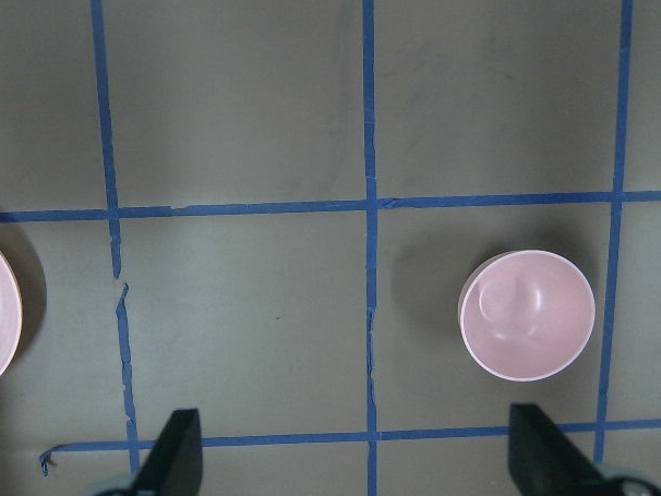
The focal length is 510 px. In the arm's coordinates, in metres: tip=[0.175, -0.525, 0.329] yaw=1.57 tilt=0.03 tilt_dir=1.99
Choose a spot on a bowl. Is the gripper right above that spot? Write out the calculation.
Bowl: at (527, 315)
Spot straight below the gripper: (321, 265)
Offset right in the picture ≈ 0.199 m
Offset up in the picture ≈ -0.055 m
Picture right, in the arm's axes = (cos(yaw), sin(yaw)) = (cos(1.57), sin(1.57)) = (0.001, 1.000)
Picture up, in the arm's axes = (-sin(yaw), cos(yaw)) = (-1.000, 0.001)
Move = offset right × picture right + offset up × picture up = 0.199 × (0.001, 1.000) + (-0.055) × (-1.000, 0.001) = (0.055, 0.199) m
Target = tip + move = (0.175, -0.525) + (0.055, 0.199) = (0.230, -0.326) m
Length of the move = √(0.055² + 0.199²) = 0.206 m
Lined up (within 0.02 m)? 0.206 ≥ 0.02, so no
